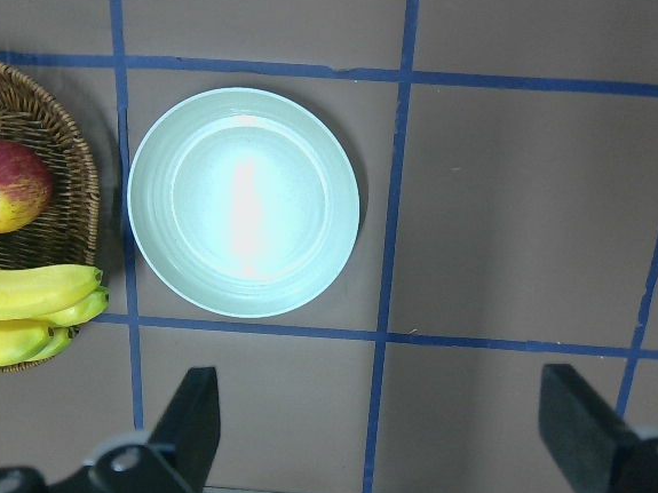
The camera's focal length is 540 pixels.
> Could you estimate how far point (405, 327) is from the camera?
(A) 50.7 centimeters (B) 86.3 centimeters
(A) 50.7 centimeters
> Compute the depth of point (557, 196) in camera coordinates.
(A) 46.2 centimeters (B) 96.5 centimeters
(A) 46.2 centimeters
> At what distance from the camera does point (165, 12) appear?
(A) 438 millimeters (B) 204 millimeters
(A) 438 millimeters
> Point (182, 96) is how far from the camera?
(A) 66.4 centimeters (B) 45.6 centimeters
(B) 45.6 centimeters
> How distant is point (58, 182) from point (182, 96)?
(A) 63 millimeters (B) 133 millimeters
(B) 133 millimeters
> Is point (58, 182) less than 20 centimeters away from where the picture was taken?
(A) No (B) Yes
(A) No
